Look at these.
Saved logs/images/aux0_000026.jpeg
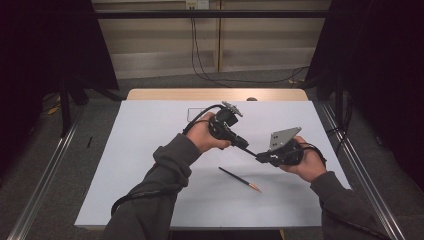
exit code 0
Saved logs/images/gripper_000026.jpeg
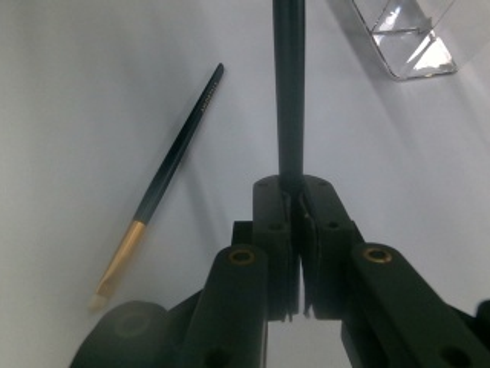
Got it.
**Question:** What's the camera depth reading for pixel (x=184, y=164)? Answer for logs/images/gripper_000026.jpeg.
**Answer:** around 7.1 inches

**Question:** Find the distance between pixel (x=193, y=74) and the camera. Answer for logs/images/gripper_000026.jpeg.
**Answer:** around 8.1 inches

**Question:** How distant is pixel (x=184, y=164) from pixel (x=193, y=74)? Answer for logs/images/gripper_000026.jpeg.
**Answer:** around 2.4 inches

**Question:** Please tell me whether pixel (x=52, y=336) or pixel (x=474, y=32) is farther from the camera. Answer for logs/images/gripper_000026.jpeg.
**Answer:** pixel (x=474, y=32)

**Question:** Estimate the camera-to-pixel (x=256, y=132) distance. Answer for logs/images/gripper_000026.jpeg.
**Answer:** around 7.7 inches

